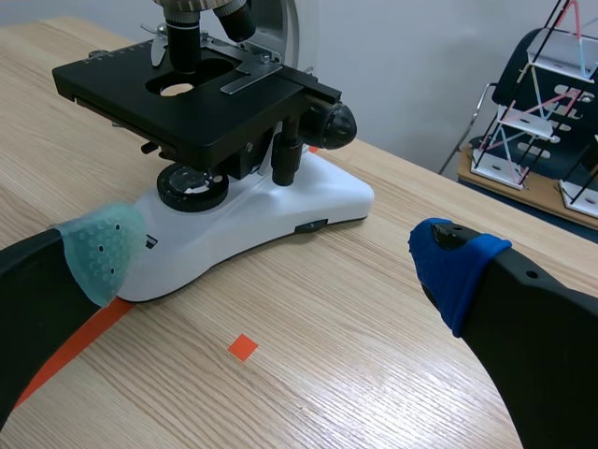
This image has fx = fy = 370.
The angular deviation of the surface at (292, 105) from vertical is 1°.
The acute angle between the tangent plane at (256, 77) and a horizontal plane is 4°.
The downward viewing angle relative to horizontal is 44°.
